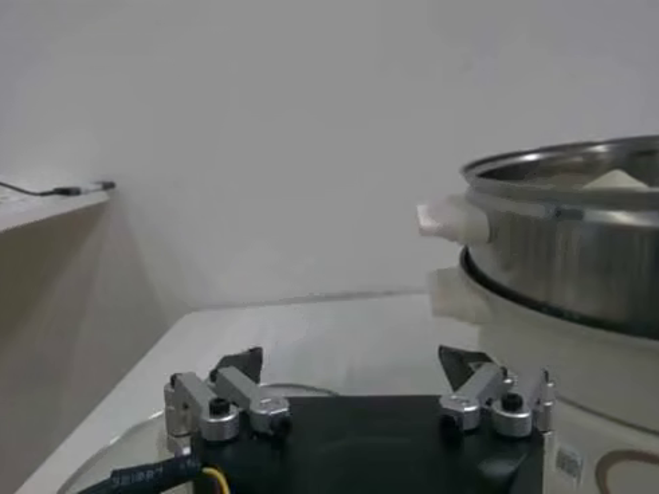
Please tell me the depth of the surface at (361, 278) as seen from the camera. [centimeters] 69.2 centimeters
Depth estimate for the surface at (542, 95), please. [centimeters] 59.5 centimeters
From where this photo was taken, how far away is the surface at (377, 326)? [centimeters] 58.8 centimeters
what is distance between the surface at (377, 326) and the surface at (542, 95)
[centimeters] 38.3 centimeters
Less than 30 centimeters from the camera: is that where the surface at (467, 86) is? no
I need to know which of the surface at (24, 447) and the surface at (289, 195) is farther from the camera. the surface at (24, 447)
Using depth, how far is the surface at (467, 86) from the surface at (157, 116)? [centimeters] 44.8 centimeters
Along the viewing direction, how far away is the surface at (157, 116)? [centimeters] 65.5 centimeters
